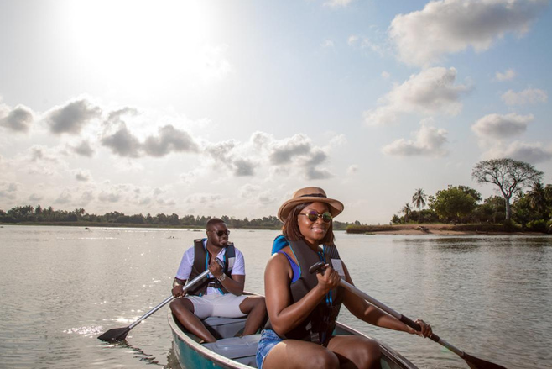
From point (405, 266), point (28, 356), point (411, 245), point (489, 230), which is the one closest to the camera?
point (28, 356)

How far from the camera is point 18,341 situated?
7360 mm

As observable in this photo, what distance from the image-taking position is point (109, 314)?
32.5ft

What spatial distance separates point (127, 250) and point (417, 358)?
28321 mm

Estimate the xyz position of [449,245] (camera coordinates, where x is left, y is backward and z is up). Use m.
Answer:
(-17.01, -39.23, -6.02)

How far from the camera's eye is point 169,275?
1790 centimetres

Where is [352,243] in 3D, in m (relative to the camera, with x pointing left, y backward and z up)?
(-9.09, -47.57, -6.95)

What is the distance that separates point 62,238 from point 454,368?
51.7m

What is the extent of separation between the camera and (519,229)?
6345 centimetres

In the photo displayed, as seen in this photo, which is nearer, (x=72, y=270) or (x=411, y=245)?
(x=72, y=270)

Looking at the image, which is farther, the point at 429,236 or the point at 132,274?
the point at 429,236

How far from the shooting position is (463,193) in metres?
72.0

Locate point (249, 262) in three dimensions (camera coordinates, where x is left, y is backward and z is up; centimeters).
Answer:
(151, -2338, -450)

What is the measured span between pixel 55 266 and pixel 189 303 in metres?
16.9

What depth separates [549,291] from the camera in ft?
41.4

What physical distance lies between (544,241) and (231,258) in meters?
49.1

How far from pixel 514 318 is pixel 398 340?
3684 mm

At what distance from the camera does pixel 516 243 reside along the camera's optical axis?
41091mm

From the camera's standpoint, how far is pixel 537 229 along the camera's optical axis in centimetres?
6342

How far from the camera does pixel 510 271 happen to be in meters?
17.9

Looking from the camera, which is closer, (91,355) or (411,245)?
(91,355)

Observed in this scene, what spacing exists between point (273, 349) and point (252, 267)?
58.4 feet

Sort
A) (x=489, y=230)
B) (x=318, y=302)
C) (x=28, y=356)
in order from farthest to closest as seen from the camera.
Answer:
(x=489, y=230) → (x=28, y=356) → (x=318, y=302)
